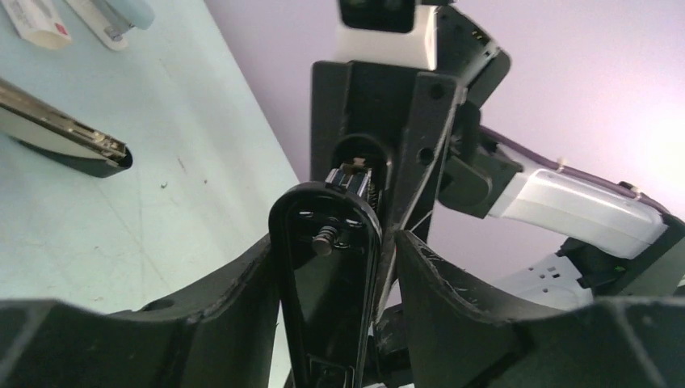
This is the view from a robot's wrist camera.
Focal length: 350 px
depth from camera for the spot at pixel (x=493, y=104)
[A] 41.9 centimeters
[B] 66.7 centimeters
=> B
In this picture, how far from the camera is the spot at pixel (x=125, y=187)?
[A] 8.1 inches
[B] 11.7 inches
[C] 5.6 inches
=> B
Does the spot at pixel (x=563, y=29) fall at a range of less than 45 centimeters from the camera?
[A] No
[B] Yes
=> A
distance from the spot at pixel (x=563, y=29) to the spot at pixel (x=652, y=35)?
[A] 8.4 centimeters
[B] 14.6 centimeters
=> B
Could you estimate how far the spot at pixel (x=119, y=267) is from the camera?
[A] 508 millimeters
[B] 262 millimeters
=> B
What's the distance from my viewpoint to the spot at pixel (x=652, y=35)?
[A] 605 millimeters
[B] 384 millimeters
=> A
